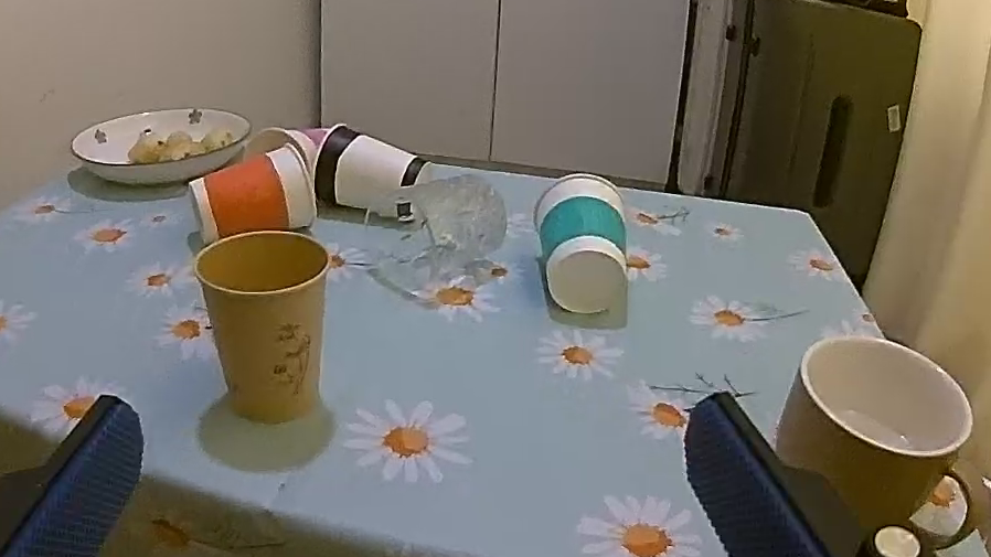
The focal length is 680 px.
If someone said the brown paper cup at pixel (266, 324) is farther from the camera than the white-and-black cup at pixel (366, 165), would they be right or wrong? Answer: Wrong
Nudge the brown paper cup at pixel (266, 324) a little leftward in the picture: are the teal cup at pixel (578, 239) and the brown paper cup at pixel (266, 324) then further apart or closer together? Answer: Further apart
Would the camera flash's light be weaker by the time it reached the orange cup at pixel (252, 192) than at the brown paper cup at pixel (266, 324)? Answer: Yes
Dragging a cursor across the photo from the right edge to the left edge, which would it pass first, the teal cup at pixel (578, 239) or the brown paper cup at pixel (266, 324)? Answer: The teal cup
